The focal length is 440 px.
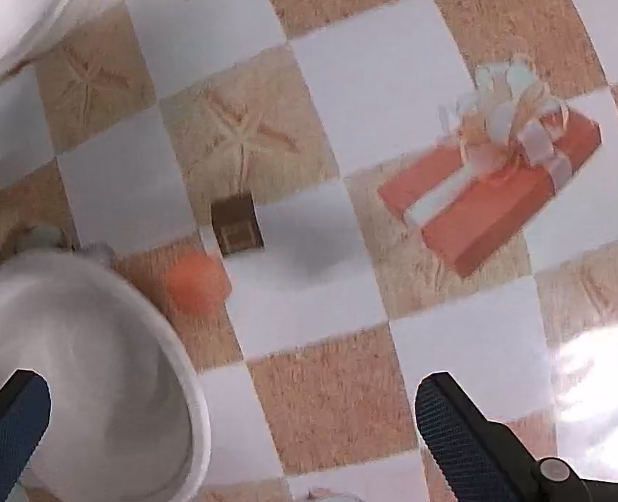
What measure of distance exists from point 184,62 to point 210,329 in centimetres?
12.0

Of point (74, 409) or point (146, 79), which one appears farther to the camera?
point (74, 409)

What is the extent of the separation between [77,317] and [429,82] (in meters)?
0.196

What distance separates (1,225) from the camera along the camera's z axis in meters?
0.205

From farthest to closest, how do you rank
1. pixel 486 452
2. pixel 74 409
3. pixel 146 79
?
pixel 74 409 → pixel 146 79 → pixel 486 452

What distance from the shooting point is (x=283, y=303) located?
18.5cm

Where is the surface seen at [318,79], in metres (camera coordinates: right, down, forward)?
(0.006, -0.069, 0.171)

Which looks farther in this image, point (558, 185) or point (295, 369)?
point (295, 369)

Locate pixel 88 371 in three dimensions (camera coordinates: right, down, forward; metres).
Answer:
(-0.113, 0.064, 0.204)

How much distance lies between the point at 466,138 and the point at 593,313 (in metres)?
0.094

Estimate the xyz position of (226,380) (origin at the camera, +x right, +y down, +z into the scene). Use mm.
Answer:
(-36, 59, 193)

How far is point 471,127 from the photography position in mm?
165

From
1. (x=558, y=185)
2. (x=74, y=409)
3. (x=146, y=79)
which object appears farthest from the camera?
(x=74, y=409)

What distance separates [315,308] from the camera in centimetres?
18.3

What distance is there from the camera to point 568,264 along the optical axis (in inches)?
6.46

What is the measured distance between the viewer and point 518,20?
0.155 meters

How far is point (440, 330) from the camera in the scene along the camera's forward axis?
17.6cm

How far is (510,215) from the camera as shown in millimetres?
166

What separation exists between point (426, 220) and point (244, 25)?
0.367ft

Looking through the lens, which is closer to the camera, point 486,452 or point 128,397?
point 486,452

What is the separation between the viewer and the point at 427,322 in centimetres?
17.6

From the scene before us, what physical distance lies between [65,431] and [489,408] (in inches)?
8.38

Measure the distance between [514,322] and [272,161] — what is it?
0.398ft
